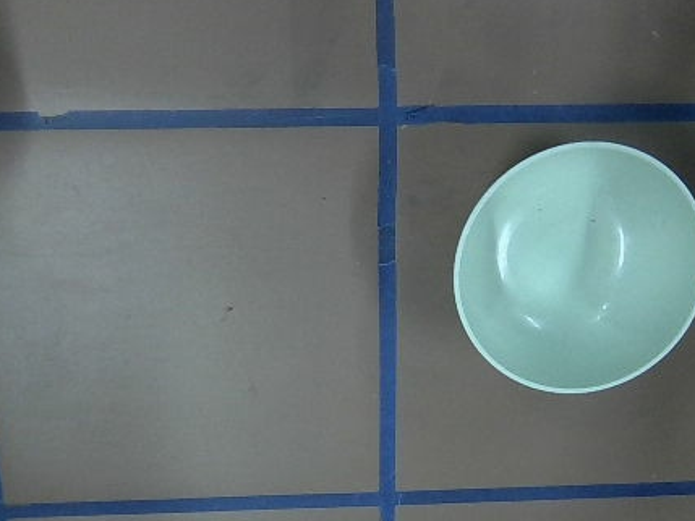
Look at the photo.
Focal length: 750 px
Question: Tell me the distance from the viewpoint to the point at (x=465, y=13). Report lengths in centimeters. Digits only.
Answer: 41.3

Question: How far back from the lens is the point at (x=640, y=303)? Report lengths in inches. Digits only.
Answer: 16.7

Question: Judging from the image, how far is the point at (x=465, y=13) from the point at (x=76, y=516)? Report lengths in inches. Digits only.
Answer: 15.1

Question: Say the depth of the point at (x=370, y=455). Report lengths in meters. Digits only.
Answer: 0.470

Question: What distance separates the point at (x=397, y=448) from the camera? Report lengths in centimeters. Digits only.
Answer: 47.0

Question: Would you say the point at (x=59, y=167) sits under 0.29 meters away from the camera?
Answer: nope

